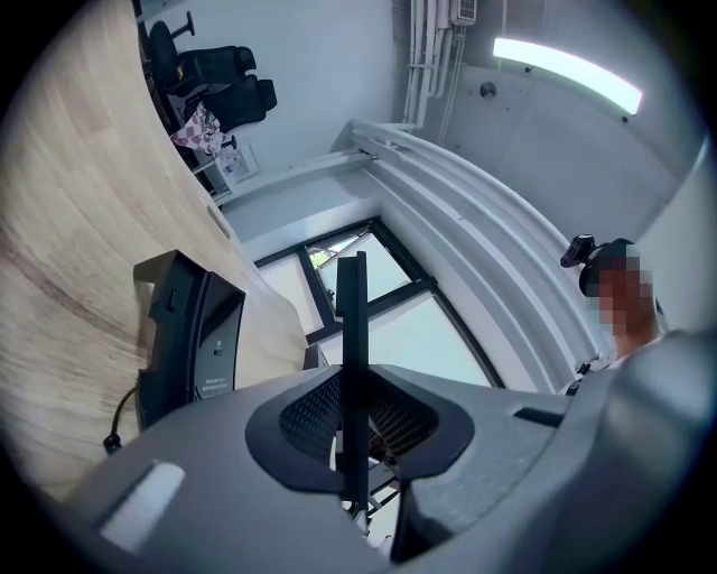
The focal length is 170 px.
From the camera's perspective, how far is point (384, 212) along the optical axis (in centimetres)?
166.6

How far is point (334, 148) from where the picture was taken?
198.5 centimetres

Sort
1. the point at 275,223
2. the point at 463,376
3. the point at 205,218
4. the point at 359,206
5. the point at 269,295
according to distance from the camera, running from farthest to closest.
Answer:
1. the point at 359,206
2. the point at 275,223
3. the point at 463,376
4. the point at 269,295
5. the point at 205,218

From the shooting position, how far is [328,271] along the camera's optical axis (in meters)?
1.892

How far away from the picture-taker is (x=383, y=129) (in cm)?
133.4

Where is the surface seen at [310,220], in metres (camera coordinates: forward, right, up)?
(1.474, -0.421, 0.584)

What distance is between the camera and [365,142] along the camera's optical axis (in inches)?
66.70

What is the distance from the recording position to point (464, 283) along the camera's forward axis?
1058 mm

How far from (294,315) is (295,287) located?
24.24 inches

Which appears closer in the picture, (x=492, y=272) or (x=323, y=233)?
(x=492, y=272)

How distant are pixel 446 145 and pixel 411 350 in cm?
282.2

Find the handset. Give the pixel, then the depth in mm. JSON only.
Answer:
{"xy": [353, 326], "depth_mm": 105}

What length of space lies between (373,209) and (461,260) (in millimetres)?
1019

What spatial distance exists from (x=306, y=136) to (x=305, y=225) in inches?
52.66

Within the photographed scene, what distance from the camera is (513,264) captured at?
2.688 ft

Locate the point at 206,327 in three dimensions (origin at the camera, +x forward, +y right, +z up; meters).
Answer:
(0.144, -0.160, -0.047)

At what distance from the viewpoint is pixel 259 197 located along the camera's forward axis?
5.777 feet

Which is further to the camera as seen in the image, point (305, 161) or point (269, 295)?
point (305, 161)
